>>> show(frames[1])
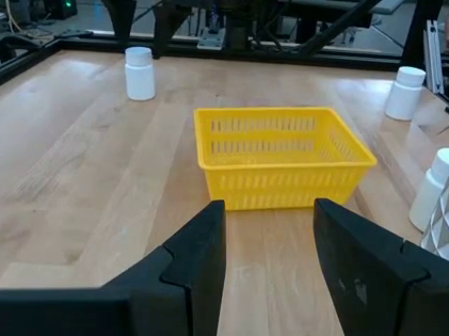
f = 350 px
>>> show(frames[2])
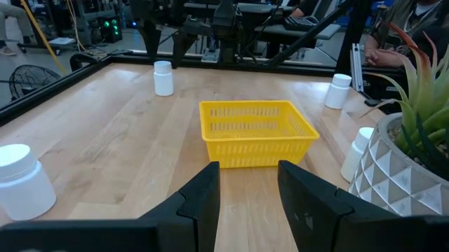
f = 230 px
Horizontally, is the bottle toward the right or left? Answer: right
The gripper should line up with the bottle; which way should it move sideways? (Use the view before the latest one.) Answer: right
